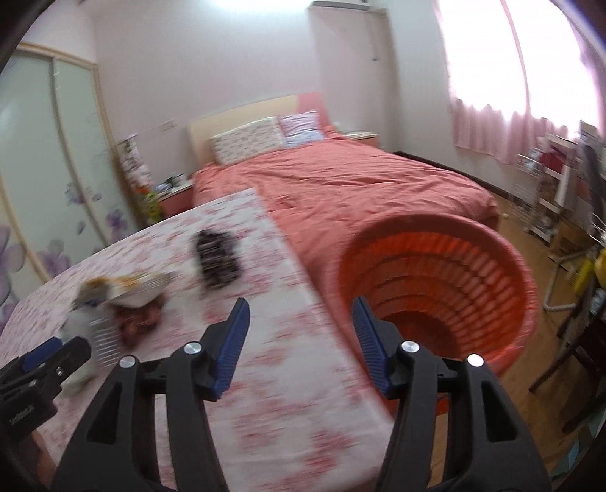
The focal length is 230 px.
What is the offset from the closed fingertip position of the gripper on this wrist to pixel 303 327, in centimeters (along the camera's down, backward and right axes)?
(3.7, -7.8, 0.1)

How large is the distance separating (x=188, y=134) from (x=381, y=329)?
8.515 ft

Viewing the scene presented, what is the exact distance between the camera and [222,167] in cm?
200.1

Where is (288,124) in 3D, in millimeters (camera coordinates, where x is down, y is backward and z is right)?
(-1269, -2162, -137)

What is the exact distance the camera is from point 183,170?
219.1 cm

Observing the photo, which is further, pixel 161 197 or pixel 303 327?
pixel 161 197

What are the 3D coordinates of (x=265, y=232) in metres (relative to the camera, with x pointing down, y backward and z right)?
(-0.024, -0.363, -0.057)

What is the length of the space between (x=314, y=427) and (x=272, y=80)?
107.66 inches

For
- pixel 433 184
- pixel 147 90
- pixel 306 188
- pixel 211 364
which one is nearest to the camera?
pixel 211 364

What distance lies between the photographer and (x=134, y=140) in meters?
1.807

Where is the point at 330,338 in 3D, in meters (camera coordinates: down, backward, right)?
(0.079, -0.192, 0.025)

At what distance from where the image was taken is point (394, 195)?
92.5 centimetres

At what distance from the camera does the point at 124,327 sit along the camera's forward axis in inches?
7.75

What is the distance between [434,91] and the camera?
75.10 inches

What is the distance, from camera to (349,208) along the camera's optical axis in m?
0.886

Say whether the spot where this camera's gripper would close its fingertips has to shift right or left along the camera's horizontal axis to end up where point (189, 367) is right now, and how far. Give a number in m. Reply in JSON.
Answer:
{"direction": "left", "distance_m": 0.038}

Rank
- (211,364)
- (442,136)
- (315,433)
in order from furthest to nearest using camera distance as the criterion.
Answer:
(442,136) → (315,433) → (211,364)

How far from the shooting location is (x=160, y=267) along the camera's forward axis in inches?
13.33

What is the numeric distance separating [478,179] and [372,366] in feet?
8.926

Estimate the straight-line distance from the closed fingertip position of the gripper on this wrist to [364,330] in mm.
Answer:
42

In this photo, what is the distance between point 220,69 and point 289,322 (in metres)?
2.626

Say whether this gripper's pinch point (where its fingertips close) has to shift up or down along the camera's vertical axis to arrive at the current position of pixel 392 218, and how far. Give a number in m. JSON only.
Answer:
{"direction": "up", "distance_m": 0.082}

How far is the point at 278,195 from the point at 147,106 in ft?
6.469

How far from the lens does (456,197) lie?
85.1 centimetres

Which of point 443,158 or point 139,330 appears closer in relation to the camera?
point 139,330

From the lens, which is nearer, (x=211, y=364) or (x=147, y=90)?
(x=211, y=364)

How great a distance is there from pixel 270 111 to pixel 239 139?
47.8 cm
